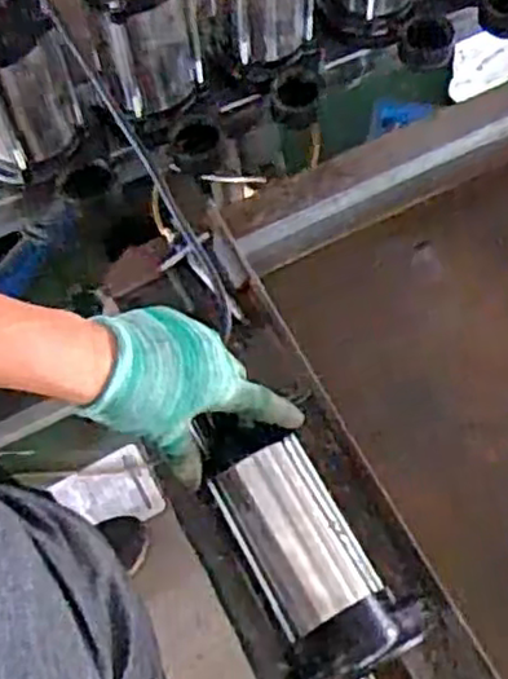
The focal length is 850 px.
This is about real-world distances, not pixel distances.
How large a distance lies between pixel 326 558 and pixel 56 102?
0.466 metres

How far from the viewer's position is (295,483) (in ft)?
2.130

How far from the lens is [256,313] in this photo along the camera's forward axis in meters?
0.790

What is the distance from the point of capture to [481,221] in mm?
992

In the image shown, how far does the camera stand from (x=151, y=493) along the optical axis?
153.9 cm

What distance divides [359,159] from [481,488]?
0.398 metres

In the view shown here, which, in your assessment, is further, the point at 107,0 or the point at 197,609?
the point at 197,609

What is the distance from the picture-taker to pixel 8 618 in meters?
0.434

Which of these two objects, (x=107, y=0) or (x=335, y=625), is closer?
(x=335, y=625)

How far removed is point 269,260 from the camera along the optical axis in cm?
88.6

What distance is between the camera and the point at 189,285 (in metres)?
0.801

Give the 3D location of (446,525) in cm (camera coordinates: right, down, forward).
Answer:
(21.9, 21.1, 97.4)

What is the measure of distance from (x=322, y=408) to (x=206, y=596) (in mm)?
810

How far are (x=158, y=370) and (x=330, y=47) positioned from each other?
1.570ft

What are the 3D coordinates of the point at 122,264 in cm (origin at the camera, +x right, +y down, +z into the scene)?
(-12.5, -7.2, 80.9)

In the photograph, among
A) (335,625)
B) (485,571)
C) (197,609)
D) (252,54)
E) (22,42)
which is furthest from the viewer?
(197,609)

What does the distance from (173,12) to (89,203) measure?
195 mm

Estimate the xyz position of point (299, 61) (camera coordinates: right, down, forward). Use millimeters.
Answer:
(46, -285, 864)

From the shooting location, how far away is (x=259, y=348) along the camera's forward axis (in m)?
0.790

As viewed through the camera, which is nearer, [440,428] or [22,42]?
[22,42]

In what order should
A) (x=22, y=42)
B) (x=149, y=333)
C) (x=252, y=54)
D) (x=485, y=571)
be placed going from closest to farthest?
(x=149, y=333)
(x=22, y=42)
(x=252, y=54)
(x=485, y=571)

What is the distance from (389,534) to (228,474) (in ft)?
0.504

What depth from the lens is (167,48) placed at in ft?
2.543
